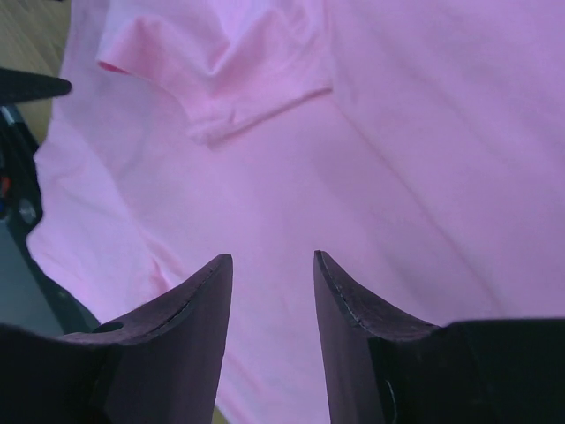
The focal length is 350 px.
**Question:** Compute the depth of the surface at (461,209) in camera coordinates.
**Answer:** 17.7cm.

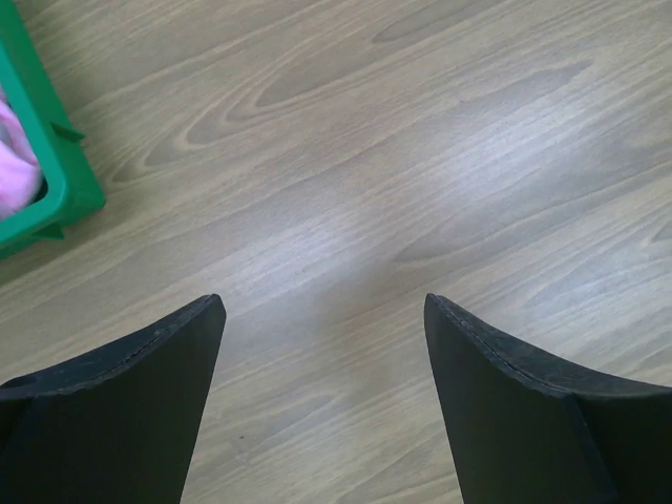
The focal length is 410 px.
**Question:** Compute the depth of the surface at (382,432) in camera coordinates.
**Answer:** 28.7cm.

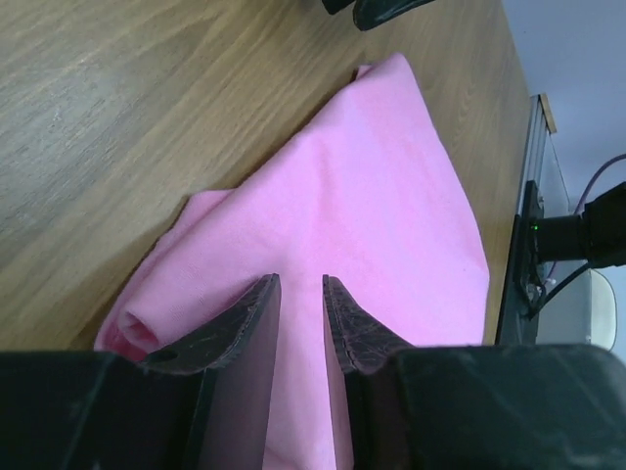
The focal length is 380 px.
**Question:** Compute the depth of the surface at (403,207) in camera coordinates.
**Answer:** 23.5cm.

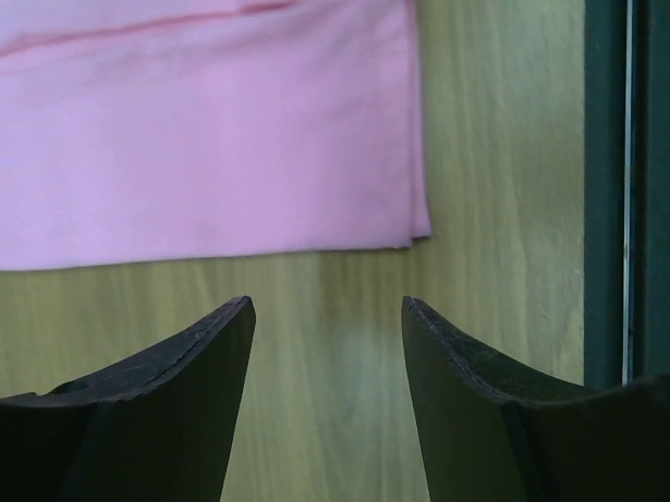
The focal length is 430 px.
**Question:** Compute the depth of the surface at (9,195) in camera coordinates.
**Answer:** 24.9cm.

